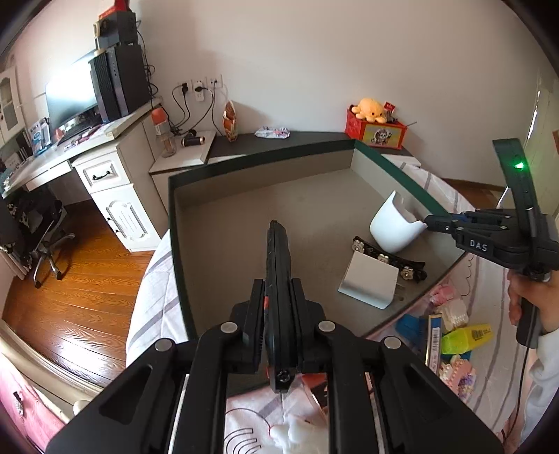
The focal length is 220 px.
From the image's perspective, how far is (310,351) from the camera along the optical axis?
2.57 inches

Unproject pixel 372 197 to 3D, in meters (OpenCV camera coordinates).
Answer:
(0.142, -0.046, 0.285)

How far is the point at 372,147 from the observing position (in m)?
1.08

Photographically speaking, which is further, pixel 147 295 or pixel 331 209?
pixel 331 209

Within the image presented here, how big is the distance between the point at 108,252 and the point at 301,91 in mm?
1558

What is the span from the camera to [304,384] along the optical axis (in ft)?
0.39

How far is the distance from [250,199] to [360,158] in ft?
0.60

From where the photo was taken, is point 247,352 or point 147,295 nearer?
point 247,352

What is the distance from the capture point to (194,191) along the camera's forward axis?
0.835 feet

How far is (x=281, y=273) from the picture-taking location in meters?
0.11

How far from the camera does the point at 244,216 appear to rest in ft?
0.85

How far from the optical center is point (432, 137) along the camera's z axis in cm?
123.4

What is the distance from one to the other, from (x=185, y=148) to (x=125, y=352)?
1075 mm

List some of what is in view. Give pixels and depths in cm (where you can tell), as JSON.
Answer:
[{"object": "swivel chair", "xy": [42, 230]}, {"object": "cream table", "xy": [87, 146]}, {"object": "dark computer tower", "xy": [121, 80], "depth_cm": 58.2}, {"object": "monitor", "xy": [69, 94]}, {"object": "dark ledge", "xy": [297, 140]}]

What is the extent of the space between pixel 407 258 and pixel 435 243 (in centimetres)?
5.1

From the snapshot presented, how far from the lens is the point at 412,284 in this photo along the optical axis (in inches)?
7.37

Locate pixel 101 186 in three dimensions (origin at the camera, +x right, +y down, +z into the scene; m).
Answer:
(-0.786, -0.198, 0.733)

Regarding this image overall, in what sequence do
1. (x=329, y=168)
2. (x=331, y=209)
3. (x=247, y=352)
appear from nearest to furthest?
(x=247, y=352) < (x=331, y=209) < (x=329, y=168)
